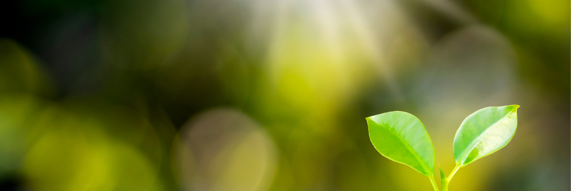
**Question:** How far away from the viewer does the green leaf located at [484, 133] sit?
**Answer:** Approximately 12.8 cm.

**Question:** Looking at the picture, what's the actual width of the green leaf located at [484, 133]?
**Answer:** Approximately 1.8 cm.

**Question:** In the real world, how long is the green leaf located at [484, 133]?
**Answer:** Approximately 3.4 cm.

